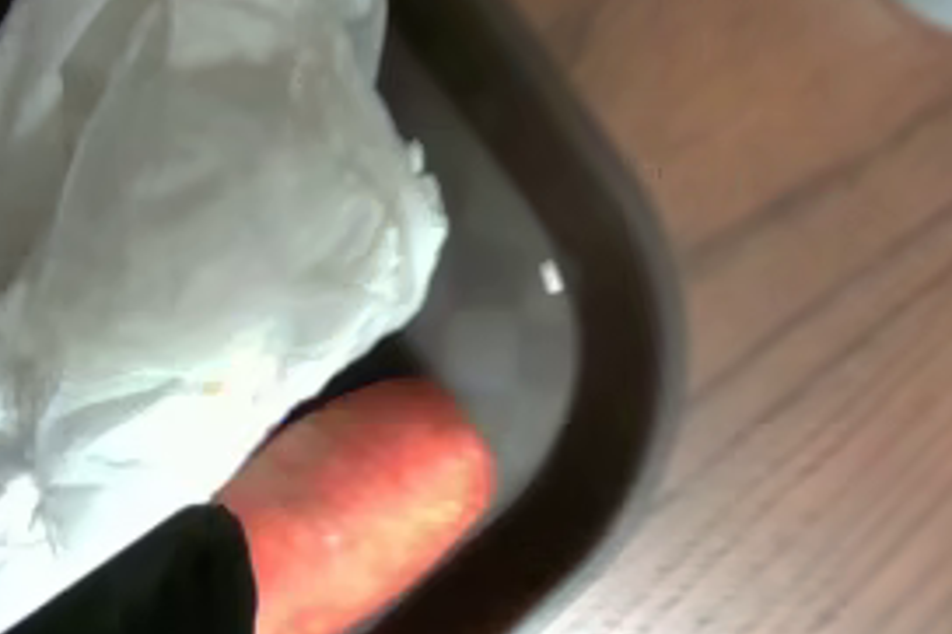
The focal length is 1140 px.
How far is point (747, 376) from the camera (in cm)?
21.1
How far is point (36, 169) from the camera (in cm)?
15.8
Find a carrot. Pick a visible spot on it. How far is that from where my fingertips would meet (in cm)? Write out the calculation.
Where the fingertips would meet: at (620, 563), depth ≈ 9.5 cm
Carrot: at (355, 495), depth ≈ 15.5 cm
Ahead = object depth - fingertip depth = 15.5 - 9.5 = 6.0 cm
Right of the fingertips ≈ -3.7 cm
Down from the fingertips ≈ 1.2 cm
Total distance = sqrt(ahead^2 + right^2 + down^2) = sqrt(6.0^2 + (-3.7)^2 + 1.2^2) = 7.2 cm
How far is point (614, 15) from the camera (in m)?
0.207
